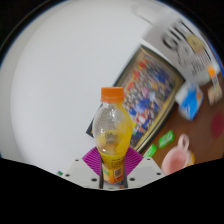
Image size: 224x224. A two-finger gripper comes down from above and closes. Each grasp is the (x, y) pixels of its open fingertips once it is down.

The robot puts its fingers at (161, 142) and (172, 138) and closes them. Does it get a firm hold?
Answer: No

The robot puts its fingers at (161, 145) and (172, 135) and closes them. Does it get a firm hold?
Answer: No

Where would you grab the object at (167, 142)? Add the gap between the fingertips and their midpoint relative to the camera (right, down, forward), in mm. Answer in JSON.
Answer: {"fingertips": [[165, 133], [169, 146]], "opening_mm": 89, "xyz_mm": [262, 134, 336]}

